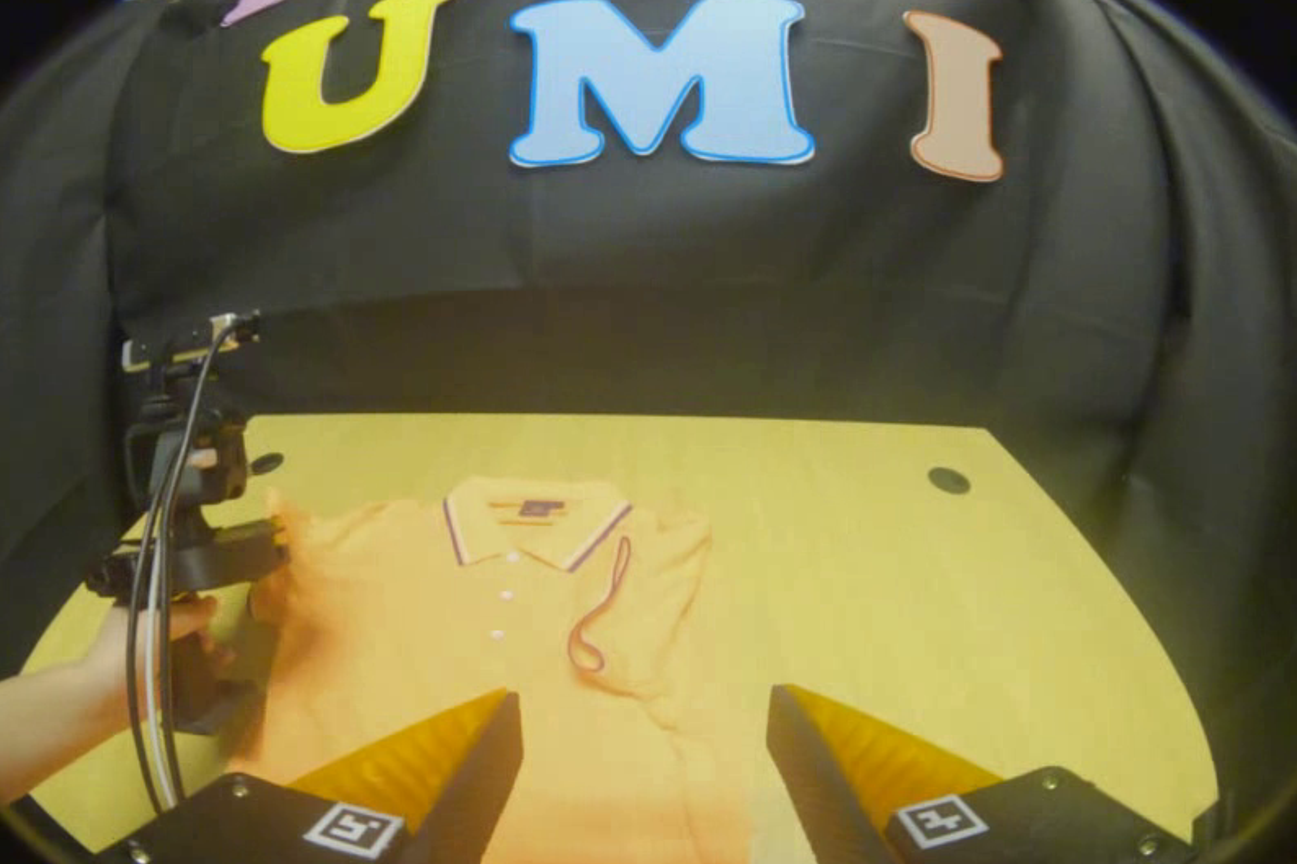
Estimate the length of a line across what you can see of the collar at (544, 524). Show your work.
Real size ≈ 15.6 cm
Edge pixels: (445, 521), (614, 527)
Size in the image = sqrt((614 - 445)^2 + (527 - 521)^2) = 169 px
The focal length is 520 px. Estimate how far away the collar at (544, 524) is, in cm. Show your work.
Distance from the camera = focal length * real size / size in the image = 520 * 15.6 / 169 = 48.0 cm
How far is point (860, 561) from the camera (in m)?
0.426
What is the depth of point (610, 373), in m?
0.648
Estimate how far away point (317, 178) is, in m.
0.494
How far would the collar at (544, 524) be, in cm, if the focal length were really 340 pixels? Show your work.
Distance from the camera = focal length * real size / size in the image = 340 * 15.6 / 169 = 31.4 cm
